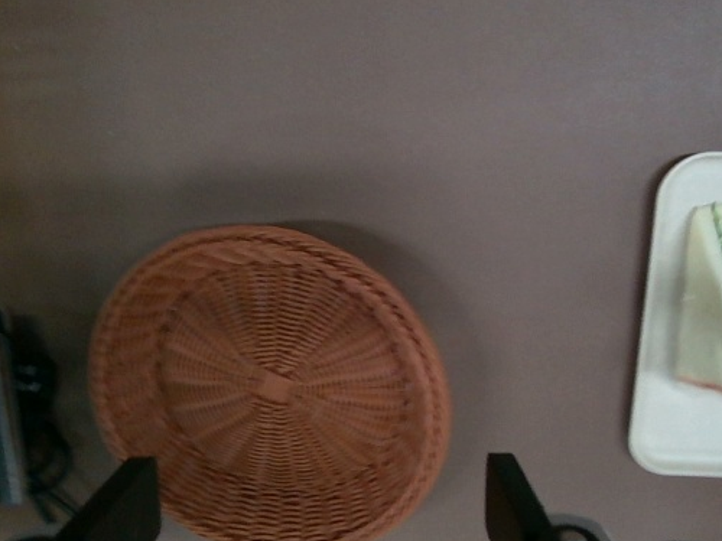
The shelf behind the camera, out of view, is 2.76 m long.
Q1. Camera-to-point at <48, 211> range in inches? Format: JSON
A1. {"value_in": 19.4}

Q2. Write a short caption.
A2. A round wicker basket sits on a plain surface near a white tray holding a pale item.

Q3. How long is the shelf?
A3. The shelf is 2.76 m long.

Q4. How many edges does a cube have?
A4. A cube has 12 edges.

Q5. What's the depth to the tray at pixel <682, 411> in inches? Format: JSON
A5. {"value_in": 17.4}

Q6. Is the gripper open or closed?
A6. It is open.

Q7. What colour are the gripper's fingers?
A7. The gripper's fingers are black.

